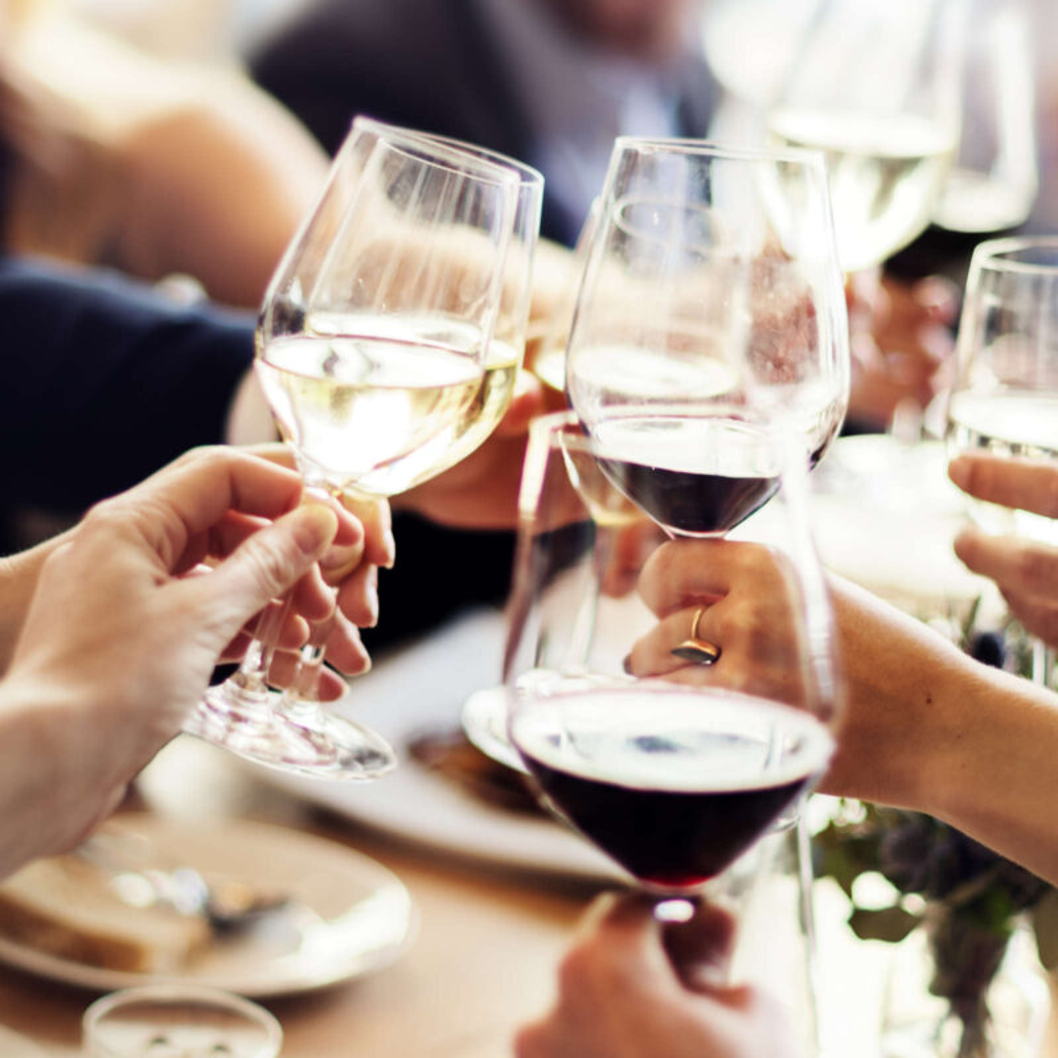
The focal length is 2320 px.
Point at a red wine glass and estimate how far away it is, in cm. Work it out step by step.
Pixel: (639, 683)
Opposite edges: (568, 413), (734, 909)
Span in the image = √((734 − 568)² + (909 − 413)²) = 523 px
Physical span ≈ 13.9 cm
Distance = focal length × physical span / span in the image = 2320 × 13.9 / 523 = 61.7 cm
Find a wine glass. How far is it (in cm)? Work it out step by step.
Pixel: (373, 382)
Opposite edges: (273, 763), (437, 139)
Span in the image = √((437 − 273)² + (763 − 139)²) = 645 px
Physical span ≈ 20.7 cm
Distance = focal length × physical span / span in the image = 2320 × 20.7 / 645 = 74.5 cm
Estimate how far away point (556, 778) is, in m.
0.621
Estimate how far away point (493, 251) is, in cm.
75.0
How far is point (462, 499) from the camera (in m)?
1.066
